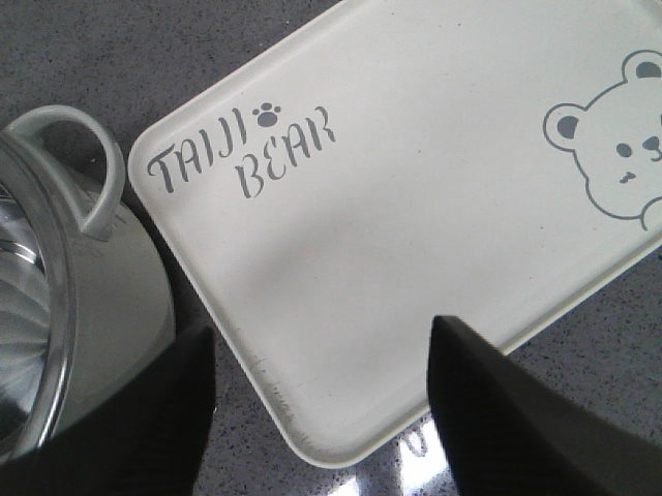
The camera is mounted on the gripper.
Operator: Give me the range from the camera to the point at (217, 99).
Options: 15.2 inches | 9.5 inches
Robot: 15.2 inches
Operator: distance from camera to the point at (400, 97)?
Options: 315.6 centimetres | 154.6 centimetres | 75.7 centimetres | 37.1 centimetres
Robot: 37.1 centimetres
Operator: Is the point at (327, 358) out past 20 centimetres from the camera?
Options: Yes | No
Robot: Yes
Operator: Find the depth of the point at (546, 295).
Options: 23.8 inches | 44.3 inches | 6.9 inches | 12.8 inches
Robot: 12.8 inches
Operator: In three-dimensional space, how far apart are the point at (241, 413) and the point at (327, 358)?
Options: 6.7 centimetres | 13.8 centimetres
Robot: 6.7 centimetres
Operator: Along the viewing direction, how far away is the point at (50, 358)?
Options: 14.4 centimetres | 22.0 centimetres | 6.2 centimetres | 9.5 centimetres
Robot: 22.0 centimetres
